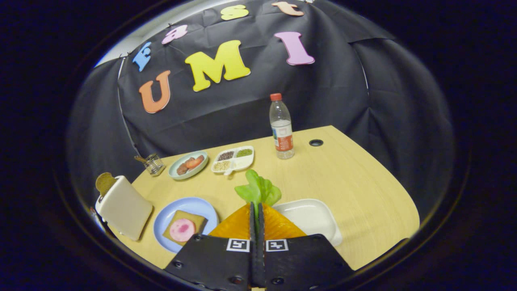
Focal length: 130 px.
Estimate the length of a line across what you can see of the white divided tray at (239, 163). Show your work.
Real size ≈ 17.1 cm
Edge pixels: (211, 166), (254, 155)
Size in pixels = √((254 - 211)² + (166 - 155)²) = 44 px
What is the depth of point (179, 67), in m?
0.537
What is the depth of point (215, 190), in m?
0.351
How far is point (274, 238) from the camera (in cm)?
6.9
